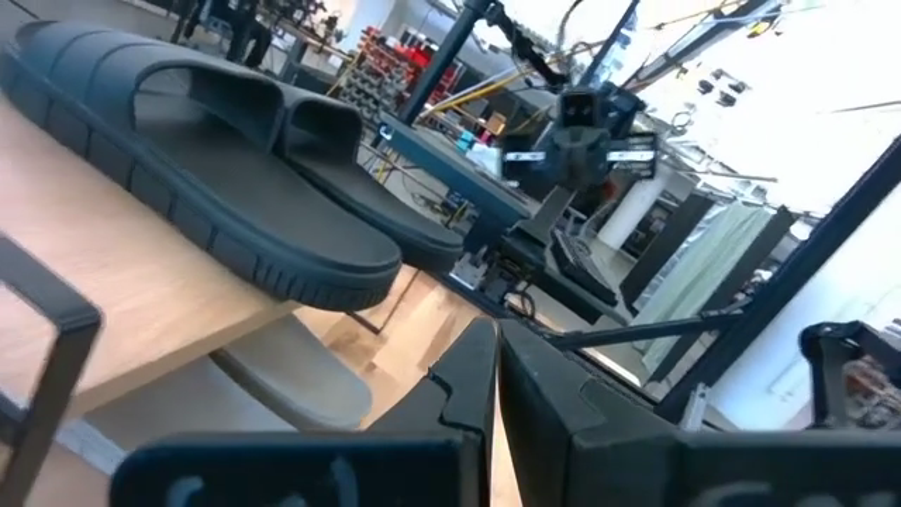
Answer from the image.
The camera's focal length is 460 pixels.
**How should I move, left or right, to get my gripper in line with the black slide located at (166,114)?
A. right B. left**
B

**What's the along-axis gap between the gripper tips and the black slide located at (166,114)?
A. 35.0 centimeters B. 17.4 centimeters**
B

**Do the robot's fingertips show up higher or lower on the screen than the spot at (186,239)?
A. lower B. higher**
A

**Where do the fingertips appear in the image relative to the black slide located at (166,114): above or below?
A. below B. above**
A

